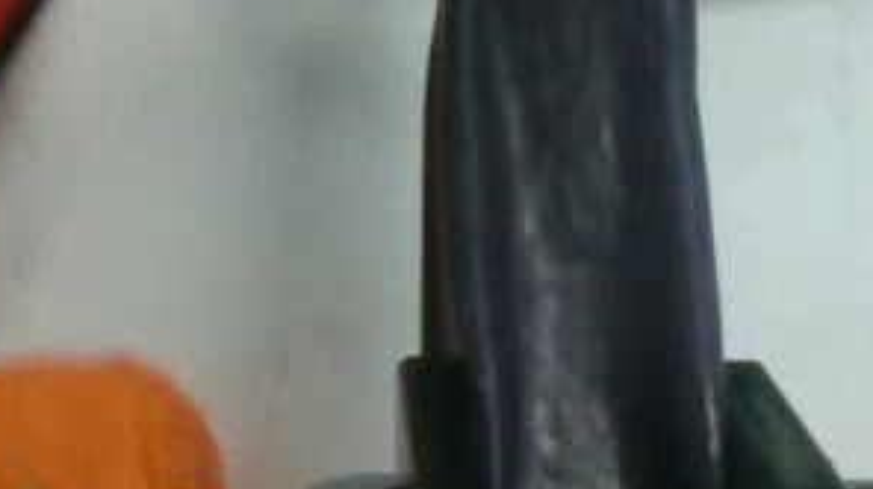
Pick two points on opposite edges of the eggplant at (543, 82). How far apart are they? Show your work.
Physical size ~ 2.7 cm
Edges: (428, 88), (694, 76)
Apparent size = sqrt((694 - 428)**2 + (88 - 76)**2) = 266 px
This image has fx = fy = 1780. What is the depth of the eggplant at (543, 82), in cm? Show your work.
Distance = focal length * physical size / apparent size = 1780 * 2.7 / 266 = 18.1 cm
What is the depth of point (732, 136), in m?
0.31
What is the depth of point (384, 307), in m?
0.30
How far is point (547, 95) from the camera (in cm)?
17.8
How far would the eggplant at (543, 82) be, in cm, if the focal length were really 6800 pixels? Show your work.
Distance = focal length * physical size / apparent size = 6800 * 2.7 / 266 = 69.0 cm
